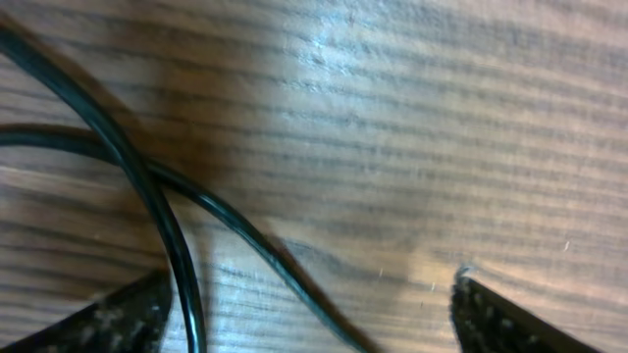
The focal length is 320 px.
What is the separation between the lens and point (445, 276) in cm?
12.1

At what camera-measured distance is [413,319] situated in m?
0.12

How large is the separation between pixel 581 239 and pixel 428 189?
0.08 meters

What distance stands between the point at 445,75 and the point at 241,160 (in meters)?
0.07

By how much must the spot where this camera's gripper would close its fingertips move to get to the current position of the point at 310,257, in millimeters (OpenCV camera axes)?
(0, -7, 11)

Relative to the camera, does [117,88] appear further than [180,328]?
No

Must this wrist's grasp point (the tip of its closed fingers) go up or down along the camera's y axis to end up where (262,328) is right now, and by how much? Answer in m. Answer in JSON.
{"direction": "down", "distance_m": 0.019}

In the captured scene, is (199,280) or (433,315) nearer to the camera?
(199,280)

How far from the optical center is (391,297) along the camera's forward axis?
11.8 cm

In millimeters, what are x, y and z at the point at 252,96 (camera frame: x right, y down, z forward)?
(-17, -22, 88)

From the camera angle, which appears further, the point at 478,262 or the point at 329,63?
the point at 478,262

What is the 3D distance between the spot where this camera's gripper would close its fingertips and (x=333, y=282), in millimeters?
17

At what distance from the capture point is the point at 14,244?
0.08 m

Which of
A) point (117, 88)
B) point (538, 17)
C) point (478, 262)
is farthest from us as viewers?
point (478, 262)

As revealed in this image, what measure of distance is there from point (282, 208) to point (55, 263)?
6.5 cm

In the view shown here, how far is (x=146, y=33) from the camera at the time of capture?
7.8cm

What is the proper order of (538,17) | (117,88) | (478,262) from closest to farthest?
(117,88), (538,17), (478,262)

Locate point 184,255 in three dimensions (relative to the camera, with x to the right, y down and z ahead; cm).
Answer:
(-3.9, 2.3, 9.5)

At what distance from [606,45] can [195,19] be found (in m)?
0.14

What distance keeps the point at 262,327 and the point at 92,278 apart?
54 mm

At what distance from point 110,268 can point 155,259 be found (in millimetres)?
12

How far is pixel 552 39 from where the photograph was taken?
10.4cm

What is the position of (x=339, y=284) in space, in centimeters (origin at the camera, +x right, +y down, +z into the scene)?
(0.8, 3.8, 11.2)

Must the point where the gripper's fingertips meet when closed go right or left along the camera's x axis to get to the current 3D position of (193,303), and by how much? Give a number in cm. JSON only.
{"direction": "left", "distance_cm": 3.7}

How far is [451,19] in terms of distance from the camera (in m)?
0.10

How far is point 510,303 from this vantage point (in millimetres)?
74

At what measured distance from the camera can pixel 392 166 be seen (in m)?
0.10
